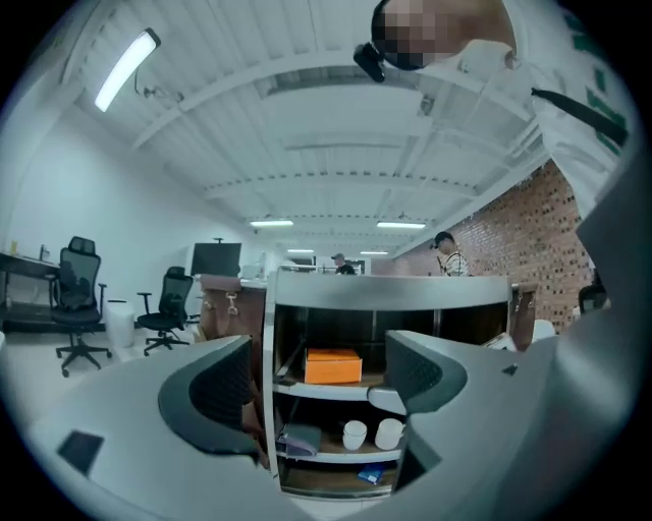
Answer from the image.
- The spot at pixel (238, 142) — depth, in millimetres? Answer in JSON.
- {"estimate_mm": 1771}
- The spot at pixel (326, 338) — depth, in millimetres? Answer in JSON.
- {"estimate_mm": 761}
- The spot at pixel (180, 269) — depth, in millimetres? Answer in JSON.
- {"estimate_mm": 1777}
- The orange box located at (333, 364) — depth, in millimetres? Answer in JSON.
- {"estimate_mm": 380}
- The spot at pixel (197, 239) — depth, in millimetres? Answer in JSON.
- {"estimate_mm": 2915}
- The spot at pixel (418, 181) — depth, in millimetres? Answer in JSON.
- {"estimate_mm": 2460}
